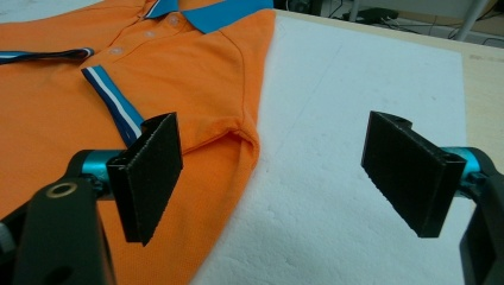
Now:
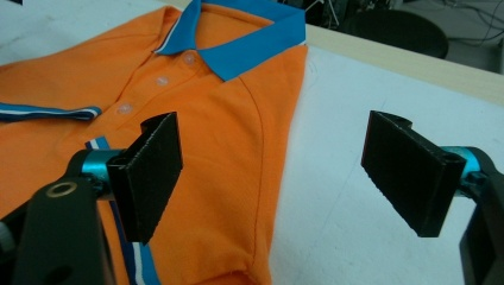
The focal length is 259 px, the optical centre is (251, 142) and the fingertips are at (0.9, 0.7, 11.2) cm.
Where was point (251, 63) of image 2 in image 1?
[229, 20]
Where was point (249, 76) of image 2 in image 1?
[227, 29]
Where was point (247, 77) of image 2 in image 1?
[226, 30]
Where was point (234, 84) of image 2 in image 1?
[215, 35]
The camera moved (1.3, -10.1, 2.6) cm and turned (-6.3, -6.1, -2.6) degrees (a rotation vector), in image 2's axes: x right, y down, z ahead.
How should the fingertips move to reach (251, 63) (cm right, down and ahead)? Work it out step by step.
In image 1: (229, 20)
Lens distortion: small
With the camera's turn undone = (229, 20) rotated by (6.3, 6.1, 2.6) degrees = (263, -17)
Shift in y = -17 - 63 = -80 px
Pixels from centre = -17 - 142 = -159 px
Depth = (focal length * move down - pixels from centre * move ahead) / shift = (259 * (-10.1) - (-159) * 2.6) / (-80) = (-2615.9 - (-413.4)) / (-80) = -2202.5 / (-80) = 27.5 cm
Right of the camera = (x - centre x) * depth / focal length = (251 - 251) * 27.5 / 259 = 0.0 cm
Down from the camera = (y - centre y) * depth / focal length = (63 - 142) * 27.5 / 259 = -8.4 cm
Offset = (right, down, depth) - fingertips = (0.0, -8.4, 27.5) - (0.9, 0.7, 11.2) = (-0.9, -9.1, 16.3) cm
Would closing now pinch that exact spot? no
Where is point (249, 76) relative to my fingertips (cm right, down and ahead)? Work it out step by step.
In image 1: (227, 29)
Lens distortion: small
With the camera's turn undone = (227, 29) rotated by (6.3, 6.1, 2.6) degrees = (260, -7)
Shift in y = -7 - 76 = -83 px
Pixels from centre = -7 - 142 = -149 px
Depth = (focal length * move down - pixels from centre * move ahead) / shift = (259 * (-10.1) - (-149) * 2.6) / (-83) = (-2615.9 - (-387.4)) / (-83) = -2228.5 / (-83) = 26.8 cm
Right of the camera = (x - centre x) * depth / focal length = (249 - 251) * 26.8 / 259 = -0.2 cm
Down from the camera = (y - centre y) * depth / focal length = (76 - 142) * 26.8 / 259 = -6.8 cm
Offset = (right, down, depth) - fingertips = (-0.2, -6.8, 26.8) - (0.9, 0.7, 11.2) = (-1.1, -7.5, 15.6) cm
Would closing now pinch that exact spot? no
